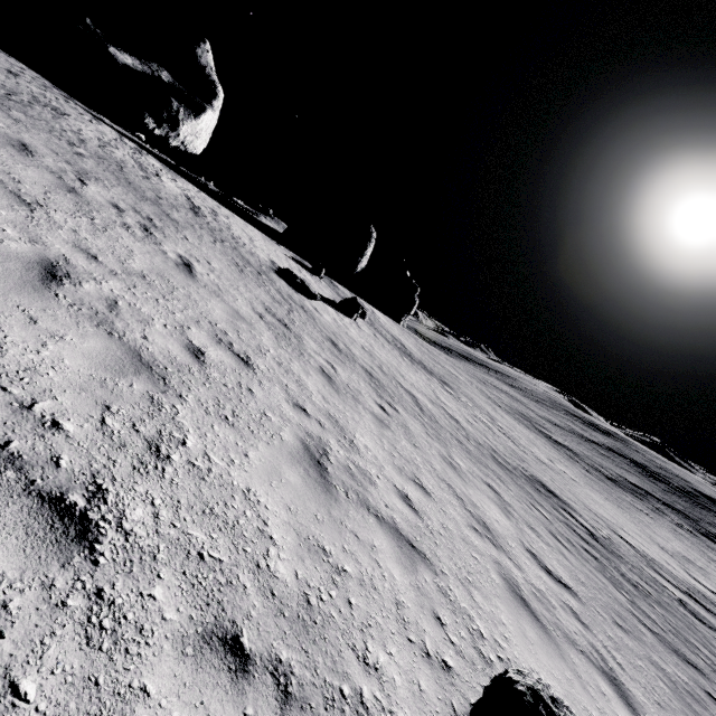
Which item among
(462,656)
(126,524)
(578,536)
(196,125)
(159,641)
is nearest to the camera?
(159,641)

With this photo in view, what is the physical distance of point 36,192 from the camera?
6227 mm

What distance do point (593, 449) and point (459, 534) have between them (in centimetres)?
4483

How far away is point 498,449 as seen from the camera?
1798cm

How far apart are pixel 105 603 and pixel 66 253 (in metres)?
5.08

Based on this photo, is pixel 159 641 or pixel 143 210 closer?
pixel 159 641

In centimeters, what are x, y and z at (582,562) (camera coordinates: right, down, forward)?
(633, 577, 1011)

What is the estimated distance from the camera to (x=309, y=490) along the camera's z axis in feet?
14.7

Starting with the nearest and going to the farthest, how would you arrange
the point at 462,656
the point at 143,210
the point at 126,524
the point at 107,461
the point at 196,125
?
1. the point at 126,524
2. the point at 107,461
3. the point at 462,656
4. the point at 196,125
5. the point at 143,210

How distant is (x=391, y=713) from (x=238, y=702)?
1305 mm

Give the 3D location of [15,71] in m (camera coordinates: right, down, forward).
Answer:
(-13.22, -11.07, 13.80)

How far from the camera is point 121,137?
18.4m

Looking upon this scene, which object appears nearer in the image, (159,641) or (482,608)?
(159,641)

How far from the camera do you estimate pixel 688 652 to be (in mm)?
8992

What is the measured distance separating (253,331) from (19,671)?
263 inches

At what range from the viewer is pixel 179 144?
564cm

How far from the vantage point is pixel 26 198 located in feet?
19.0

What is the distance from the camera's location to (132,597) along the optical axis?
2.23 meters

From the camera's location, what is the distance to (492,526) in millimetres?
7938

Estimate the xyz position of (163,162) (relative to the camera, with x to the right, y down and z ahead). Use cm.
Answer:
(-1175, -1182, 2167)

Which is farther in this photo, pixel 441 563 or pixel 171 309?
pixel 171 309

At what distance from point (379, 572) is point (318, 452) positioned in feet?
6.26

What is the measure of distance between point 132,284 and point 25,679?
5.37 metres
